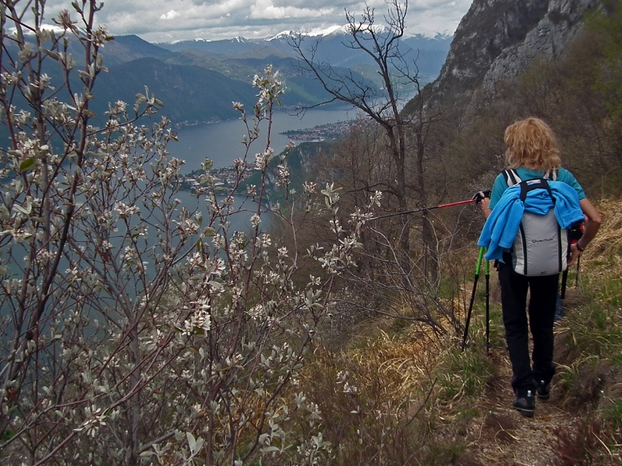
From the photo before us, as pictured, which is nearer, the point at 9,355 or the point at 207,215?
the point at 9,355

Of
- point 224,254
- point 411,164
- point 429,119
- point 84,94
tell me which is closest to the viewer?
point 84,94

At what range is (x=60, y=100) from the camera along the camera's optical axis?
247cm

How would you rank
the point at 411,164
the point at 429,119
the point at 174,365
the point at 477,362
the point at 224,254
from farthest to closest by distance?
the point at 411,164 → the point at 429,119 → the point at 477,362 → the point at 224,254 → the point at 174,365

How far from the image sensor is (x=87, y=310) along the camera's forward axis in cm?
335

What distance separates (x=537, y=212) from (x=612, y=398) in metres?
1.36

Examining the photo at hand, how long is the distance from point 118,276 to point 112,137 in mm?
1341

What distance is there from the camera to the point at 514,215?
3610 mm

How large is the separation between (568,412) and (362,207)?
2.24m

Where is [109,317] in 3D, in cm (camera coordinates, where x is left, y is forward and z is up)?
(118, 312, -49)

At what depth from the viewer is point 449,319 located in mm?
6032

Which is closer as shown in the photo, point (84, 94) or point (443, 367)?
point (84, 94)

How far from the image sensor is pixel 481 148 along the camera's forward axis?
937 inches

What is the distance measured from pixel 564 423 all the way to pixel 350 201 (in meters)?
12.2

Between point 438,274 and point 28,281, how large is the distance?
553 cm

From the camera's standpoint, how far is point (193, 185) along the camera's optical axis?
11.4ft

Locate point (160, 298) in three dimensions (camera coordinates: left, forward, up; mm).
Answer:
(912, 3214, -396)

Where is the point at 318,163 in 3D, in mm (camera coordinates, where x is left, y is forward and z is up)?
(-333, 20869, 2831)

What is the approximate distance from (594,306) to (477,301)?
7.30 feet

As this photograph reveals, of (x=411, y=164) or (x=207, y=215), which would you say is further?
(x=411, y=164)

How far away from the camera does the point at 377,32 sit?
1104cm

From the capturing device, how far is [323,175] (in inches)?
677

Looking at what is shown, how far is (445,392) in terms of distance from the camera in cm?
474
